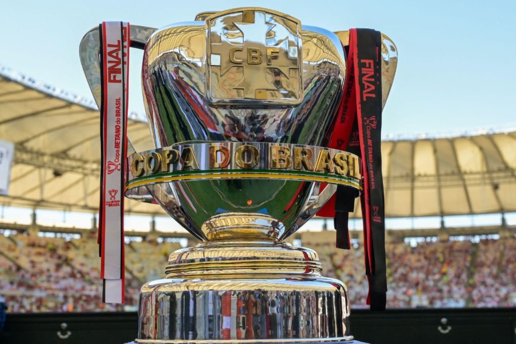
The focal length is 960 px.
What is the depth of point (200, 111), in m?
1.859
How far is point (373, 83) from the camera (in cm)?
197.9
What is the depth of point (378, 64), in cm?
198.8
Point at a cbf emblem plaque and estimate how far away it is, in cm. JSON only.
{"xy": [253, 58], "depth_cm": 182.0}
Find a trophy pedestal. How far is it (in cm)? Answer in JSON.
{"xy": [244, 296], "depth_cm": 176.9}
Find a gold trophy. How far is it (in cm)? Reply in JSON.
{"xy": [240, 173], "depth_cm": 178.7}
